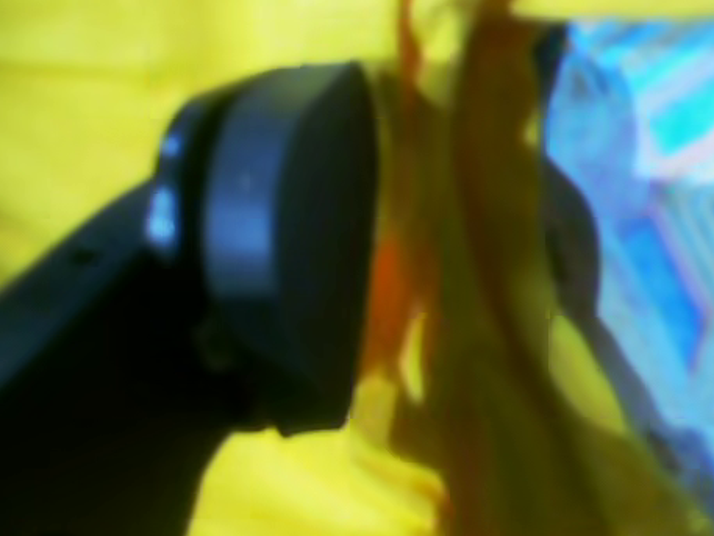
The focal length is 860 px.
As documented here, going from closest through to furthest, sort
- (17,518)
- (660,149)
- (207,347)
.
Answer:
(17,518) < (207,347) < (660,149)

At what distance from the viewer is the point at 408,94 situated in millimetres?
114

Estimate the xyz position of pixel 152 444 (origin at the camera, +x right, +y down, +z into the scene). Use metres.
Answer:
(-0.018, 0.016, 0.087)

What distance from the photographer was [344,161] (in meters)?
0.100

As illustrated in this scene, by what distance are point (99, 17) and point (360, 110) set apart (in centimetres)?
6.8

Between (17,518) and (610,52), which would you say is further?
(610,52)

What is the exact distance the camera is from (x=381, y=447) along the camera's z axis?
12.5 cm

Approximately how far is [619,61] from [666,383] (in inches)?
1.86

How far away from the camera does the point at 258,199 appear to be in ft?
0.276

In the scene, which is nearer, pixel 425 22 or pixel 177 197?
pixel 177 197

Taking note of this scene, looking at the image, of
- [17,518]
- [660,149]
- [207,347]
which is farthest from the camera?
[660,149]

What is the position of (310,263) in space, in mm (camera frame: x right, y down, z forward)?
(-4, -1, 92)

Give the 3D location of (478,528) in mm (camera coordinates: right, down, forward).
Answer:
(17, 36, 121)

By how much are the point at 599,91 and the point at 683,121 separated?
0.013 metres

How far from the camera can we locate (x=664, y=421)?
0.121 metres

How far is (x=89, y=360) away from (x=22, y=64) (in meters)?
0.099

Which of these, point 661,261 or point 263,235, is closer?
point 263,235

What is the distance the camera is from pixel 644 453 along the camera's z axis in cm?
11.9

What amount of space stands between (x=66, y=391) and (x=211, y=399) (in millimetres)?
21

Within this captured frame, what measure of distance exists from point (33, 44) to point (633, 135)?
10.3 centimetres

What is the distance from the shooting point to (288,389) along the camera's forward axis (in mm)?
95

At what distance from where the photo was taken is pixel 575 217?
11.7cm

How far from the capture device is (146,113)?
0.151 m
